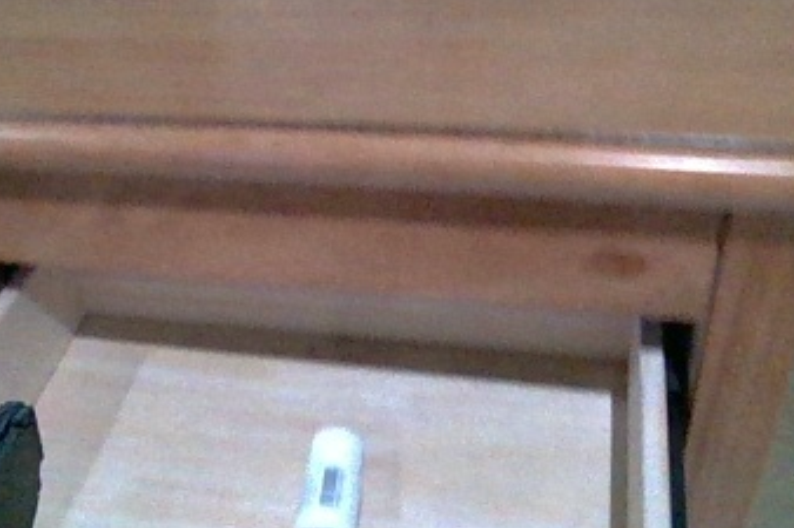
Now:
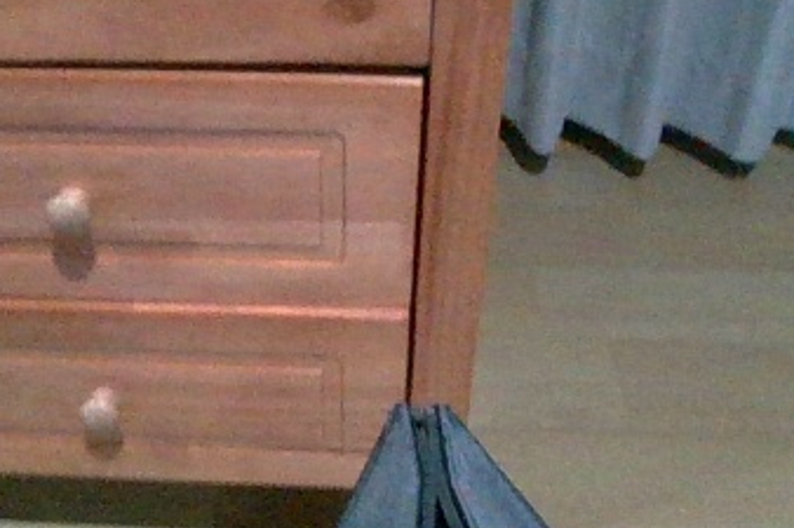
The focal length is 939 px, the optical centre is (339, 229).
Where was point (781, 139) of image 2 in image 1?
out of view
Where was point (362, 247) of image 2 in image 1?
hidden
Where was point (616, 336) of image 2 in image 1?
out of view
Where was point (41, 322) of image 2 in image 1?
hidden
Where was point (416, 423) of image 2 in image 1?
on the gripper
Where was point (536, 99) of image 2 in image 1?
hidden
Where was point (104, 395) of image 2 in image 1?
out of view
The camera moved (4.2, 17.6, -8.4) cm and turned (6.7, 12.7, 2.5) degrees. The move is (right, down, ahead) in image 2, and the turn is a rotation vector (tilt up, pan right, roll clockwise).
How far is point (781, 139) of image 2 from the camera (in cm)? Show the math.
Match in image 1: out of view, so can't triangulate
Depth ≈ 124.0 cm
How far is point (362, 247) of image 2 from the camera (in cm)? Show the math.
Match in image 1: hidden, so can't triangulate
Depth ≈ 52.8 cm
